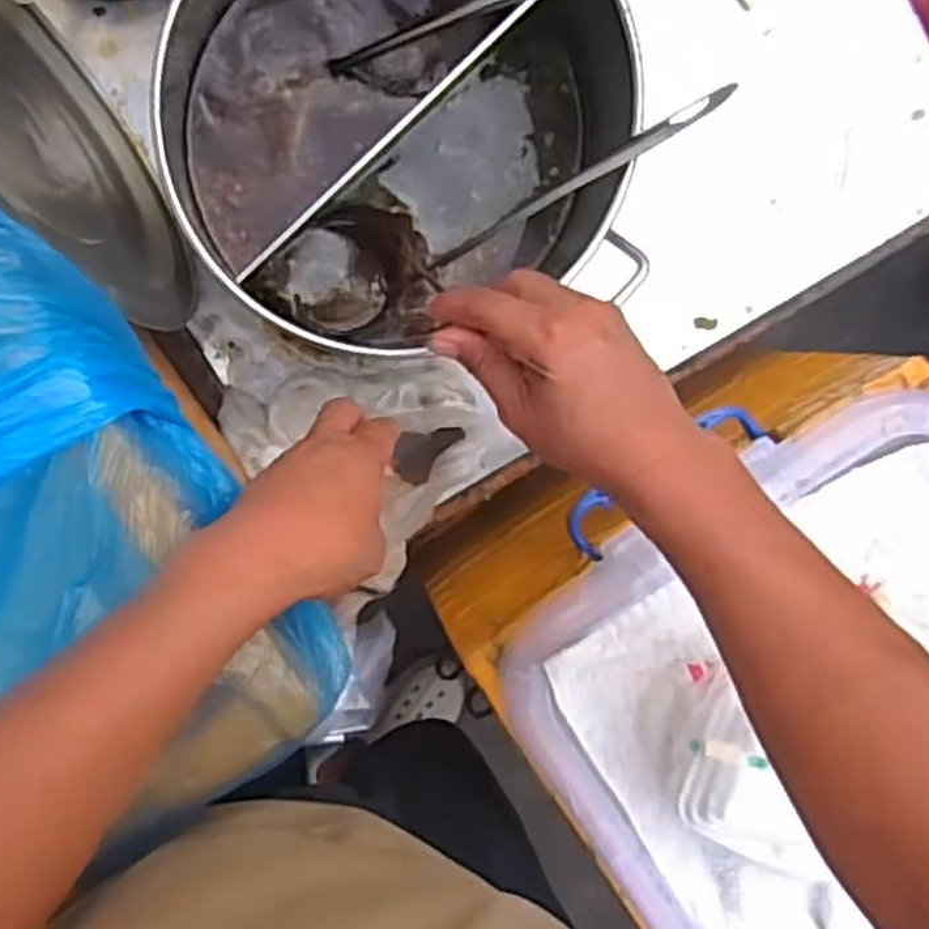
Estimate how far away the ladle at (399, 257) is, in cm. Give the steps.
Edges: (276, 305), (734, 85)
True size: about 34.6 cm
Size in pixels = sqrt((734 - 276)^2 + (305 - 85)^2) = 508 px
Focal length: about 950 px
Distance from the camera = focal length * true size / size in pixels = 950 * 34.6 / 508 = 64.7 cm
